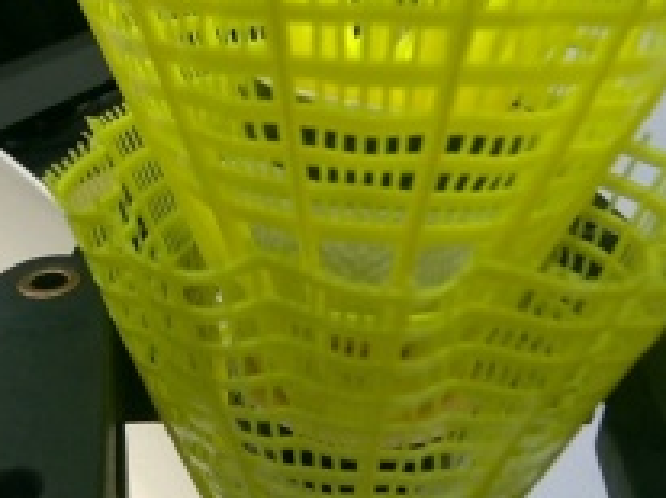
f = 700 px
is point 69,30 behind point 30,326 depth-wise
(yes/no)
yes
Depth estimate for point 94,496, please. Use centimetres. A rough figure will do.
approximately 5 centimeters
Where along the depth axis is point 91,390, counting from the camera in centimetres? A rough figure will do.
approximately 6 centimeters
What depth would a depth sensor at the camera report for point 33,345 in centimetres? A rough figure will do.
approximately 7 centimeters
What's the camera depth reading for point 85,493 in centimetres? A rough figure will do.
approximately 5 centimeters
